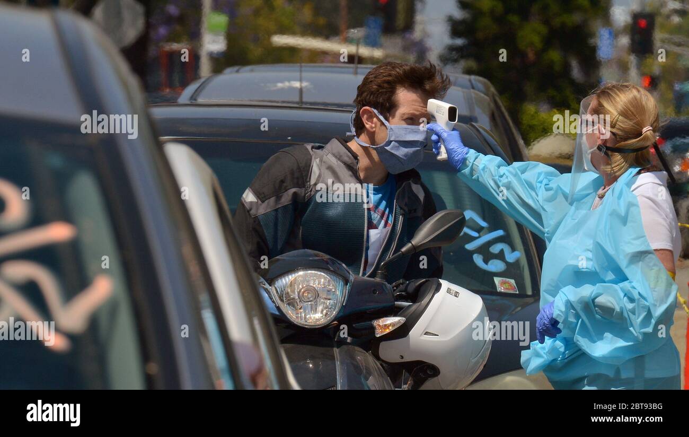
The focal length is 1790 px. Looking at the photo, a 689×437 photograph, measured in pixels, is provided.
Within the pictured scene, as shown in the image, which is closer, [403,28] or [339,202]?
[339,202]

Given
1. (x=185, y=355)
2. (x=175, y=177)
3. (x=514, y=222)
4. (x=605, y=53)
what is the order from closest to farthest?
(x=185, y=355) → (x=175, y=177) → (x=514, y=222) → (x=605, y=53)

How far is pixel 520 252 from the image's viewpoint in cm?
734

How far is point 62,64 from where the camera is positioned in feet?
8.70

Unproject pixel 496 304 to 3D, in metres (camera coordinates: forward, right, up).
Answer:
(6.86, 0.58, -0.33)

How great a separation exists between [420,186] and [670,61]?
105ft

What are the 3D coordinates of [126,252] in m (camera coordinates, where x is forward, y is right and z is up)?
(2.46, -0.30, -0.05)

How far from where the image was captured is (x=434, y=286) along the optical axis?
5195 millimetres

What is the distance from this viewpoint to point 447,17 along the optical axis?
123 ft

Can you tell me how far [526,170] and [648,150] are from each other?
785 mm

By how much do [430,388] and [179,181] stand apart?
2227mm

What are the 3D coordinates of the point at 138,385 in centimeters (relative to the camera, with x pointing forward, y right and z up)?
(246, -28, -23)

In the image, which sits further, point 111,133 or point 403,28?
point 403,28

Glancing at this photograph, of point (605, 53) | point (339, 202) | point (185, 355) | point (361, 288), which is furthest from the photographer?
point (605, 53)

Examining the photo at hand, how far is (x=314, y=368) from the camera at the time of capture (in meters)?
4.61

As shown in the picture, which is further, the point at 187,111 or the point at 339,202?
the point at 187,111

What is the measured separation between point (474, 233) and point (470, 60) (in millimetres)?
28764

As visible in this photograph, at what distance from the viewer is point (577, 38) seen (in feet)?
114

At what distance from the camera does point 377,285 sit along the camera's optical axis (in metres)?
4.83

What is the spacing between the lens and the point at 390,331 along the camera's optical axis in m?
5.01

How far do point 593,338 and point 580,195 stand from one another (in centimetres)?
63

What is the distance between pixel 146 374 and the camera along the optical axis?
7.93ft
